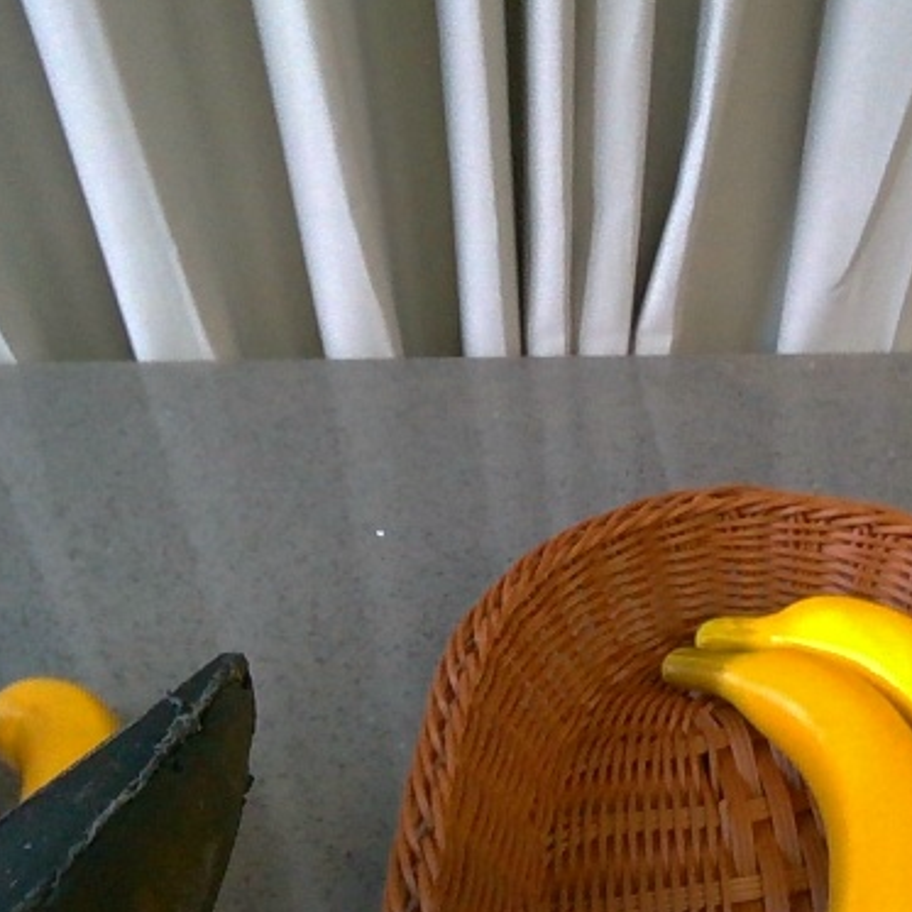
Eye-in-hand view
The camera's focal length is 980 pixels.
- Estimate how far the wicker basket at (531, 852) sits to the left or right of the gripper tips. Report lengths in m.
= left 0.024
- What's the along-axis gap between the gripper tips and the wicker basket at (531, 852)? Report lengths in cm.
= 14.2
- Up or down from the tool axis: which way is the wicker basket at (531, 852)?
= down
